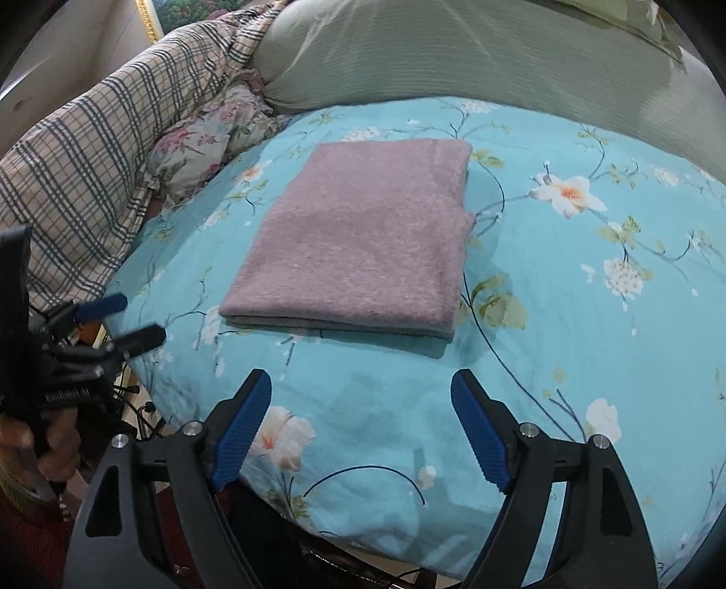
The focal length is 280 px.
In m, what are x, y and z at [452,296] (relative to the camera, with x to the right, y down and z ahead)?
(0.061, 0.002, 0.182)

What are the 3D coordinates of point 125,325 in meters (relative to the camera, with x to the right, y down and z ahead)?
(-0.395, 0.051, 0.335)

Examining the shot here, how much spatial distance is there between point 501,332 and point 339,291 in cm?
13.3

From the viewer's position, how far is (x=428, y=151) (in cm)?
30.7

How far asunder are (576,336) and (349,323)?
0.604 feet

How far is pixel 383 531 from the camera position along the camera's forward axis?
0.133m

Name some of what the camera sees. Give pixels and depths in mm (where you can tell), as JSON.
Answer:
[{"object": "big green pillow", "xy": [477, 55]}, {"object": "checked blanket", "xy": [91, 172]}, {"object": "flowery pillow", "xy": [204, 136], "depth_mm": 540}, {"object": "bed", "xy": [590, 317], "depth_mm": 168}, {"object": "purple cloth", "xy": [363, 240], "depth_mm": 239}]

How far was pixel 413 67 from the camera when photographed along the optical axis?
44.3 cm

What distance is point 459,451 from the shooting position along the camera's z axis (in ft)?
0.506

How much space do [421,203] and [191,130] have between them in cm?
65.4

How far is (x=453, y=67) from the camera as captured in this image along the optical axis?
0.409 metres

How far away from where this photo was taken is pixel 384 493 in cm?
15.1

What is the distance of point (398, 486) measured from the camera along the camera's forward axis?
0.497ft

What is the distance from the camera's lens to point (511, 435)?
0.225ft

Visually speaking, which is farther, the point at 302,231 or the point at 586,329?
the point at 302,231

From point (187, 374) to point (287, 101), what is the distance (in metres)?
0.747

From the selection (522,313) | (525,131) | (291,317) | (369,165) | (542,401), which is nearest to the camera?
(542,401)

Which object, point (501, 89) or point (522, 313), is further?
point (501, 89)
